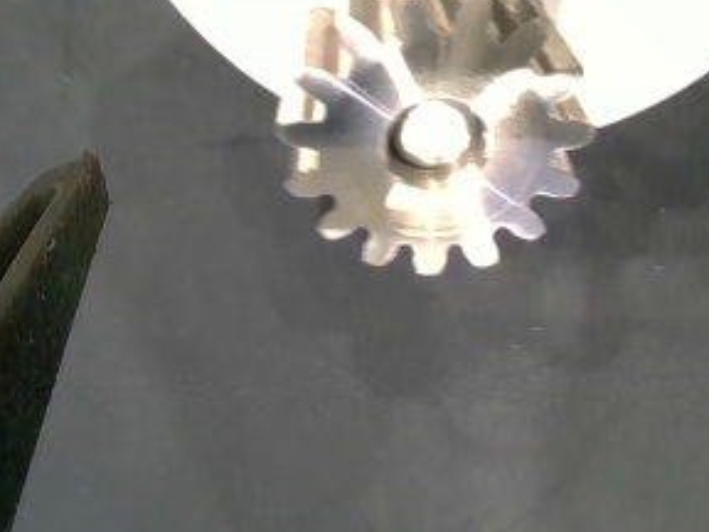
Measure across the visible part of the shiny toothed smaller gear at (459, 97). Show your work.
Real span ~ 4.4 cm
Endpoints: (319, 196), (552, 32)
Span in pixels = sqrt((552 - 319)**2 + (196 - 32)**2) = 285 px
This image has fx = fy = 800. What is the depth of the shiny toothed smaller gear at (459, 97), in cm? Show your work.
Depth = focal length * real span / span in pixels = 800 * 4.4 / 285 = 12.4 cm
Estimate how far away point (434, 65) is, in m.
0.118
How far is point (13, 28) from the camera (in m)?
0.155
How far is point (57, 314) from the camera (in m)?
0.103
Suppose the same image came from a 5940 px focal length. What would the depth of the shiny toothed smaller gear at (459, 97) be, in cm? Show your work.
Depth = focal length * real span / span in pixels = 5940 * 4.4 / 285 = 91.7 cm
